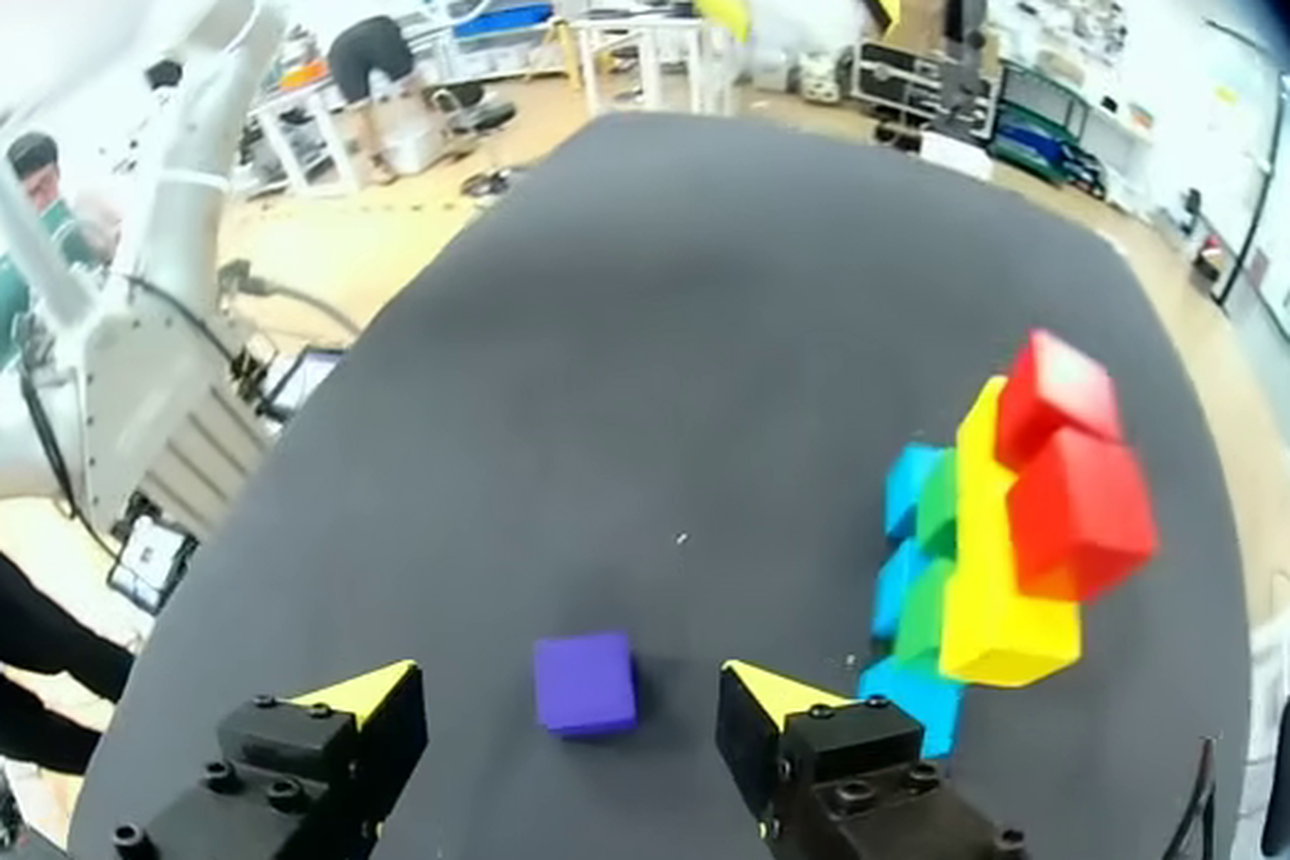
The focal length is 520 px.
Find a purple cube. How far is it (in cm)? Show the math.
Pixel: (581, 673)
Endpoints: (537, 690), (631, 680)
Size in pixels = √((631 − 537)² + (690 − 680)²) = 95 px
Actual size ≈ 3.0 cm
Depth = focal length × actual size / size in pixels = 520 × 3.0 / 95 = 16.4 cm
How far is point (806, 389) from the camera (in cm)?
25.0
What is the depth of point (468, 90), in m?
1.57
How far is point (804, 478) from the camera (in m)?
0.22
